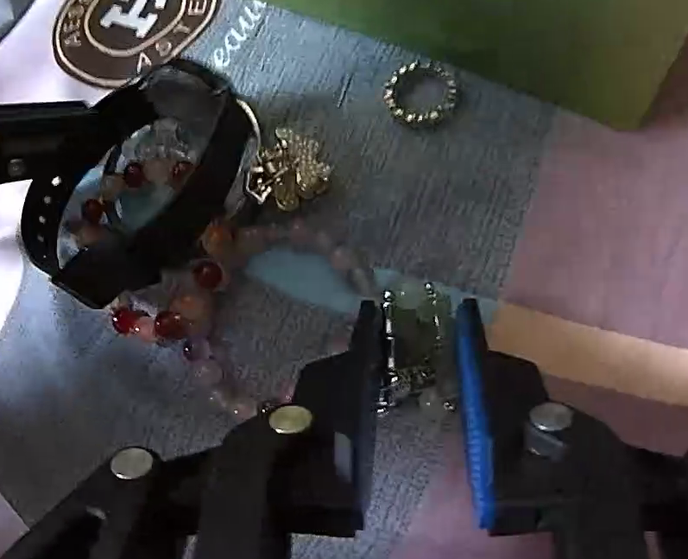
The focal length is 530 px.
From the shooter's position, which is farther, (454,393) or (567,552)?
(454,393)

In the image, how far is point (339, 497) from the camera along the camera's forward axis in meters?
0.07

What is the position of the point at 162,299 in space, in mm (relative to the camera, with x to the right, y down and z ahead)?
(-55, 7, 155)

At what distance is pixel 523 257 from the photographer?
0.453 feet

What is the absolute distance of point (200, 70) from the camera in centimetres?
14.2

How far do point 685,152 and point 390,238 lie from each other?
0.302 feet

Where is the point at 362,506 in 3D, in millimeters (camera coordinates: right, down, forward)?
(2, 33, 72)

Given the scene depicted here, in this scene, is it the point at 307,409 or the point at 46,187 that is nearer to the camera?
the point at 307,409

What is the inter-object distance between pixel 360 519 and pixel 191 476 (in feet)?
0.09

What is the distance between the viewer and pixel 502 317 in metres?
0.14

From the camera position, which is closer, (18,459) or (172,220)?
(172,220)

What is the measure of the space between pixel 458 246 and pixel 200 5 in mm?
140

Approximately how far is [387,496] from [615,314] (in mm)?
77

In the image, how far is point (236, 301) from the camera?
6.05 inches

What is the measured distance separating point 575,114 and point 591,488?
4.62 inches

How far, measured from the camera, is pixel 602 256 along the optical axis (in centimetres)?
13.2

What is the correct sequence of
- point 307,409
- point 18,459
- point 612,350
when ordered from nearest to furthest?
point 307,409
point 612,350
point 18,459

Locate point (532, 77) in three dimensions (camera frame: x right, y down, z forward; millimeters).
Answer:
(54, -57, 138)

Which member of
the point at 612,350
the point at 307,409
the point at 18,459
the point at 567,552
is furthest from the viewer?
the point at 18,459

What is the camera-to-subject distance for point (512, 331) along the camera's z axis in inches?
5.30

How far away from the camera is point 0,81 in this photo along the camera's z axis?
202 millimetres

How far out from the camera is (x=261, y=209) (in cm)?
15.9

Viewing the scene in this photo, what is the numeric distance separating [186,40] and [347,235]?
105 mm
